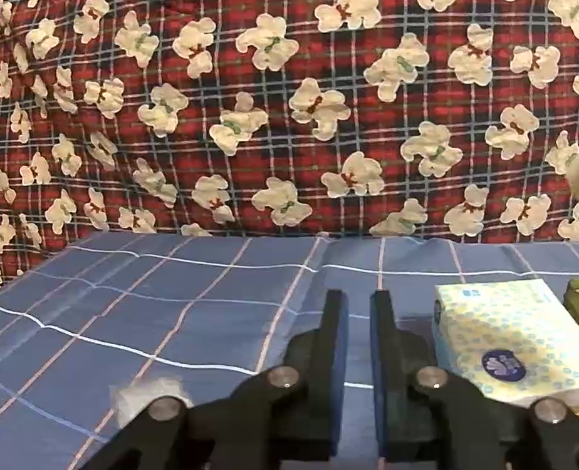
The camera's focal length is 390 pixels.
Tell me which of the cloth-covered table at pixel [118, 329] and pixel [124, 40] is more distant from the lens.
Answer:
Pixel [124, 40]
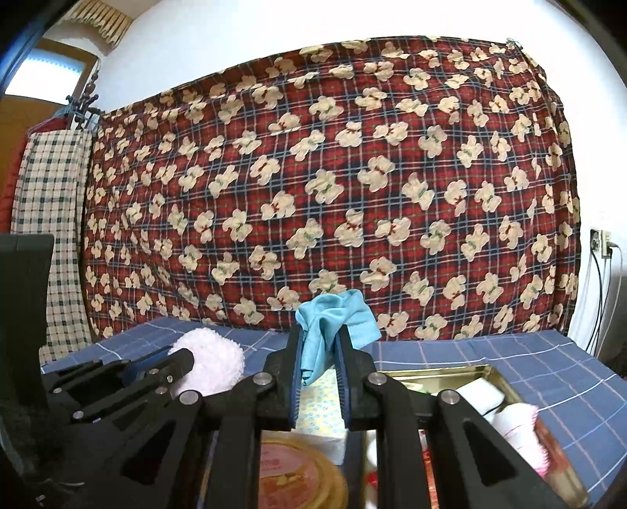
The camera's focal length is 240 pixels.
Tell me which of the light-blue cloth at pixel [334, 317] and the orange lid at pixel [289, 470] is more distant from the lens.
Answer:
The orange lid
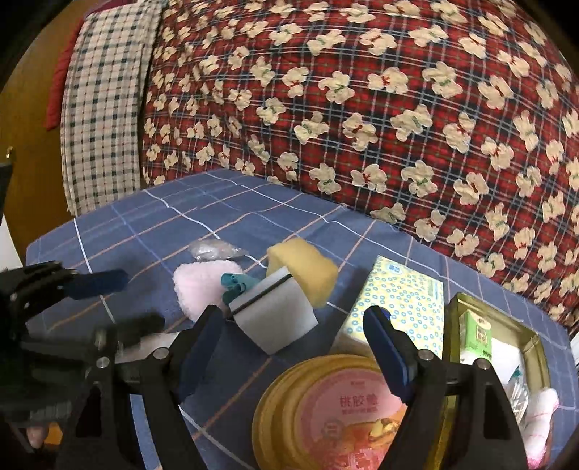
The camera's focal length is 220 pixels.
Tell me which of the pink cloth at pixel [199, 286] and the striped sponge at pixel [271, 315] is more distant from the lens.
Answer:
The pink cloth
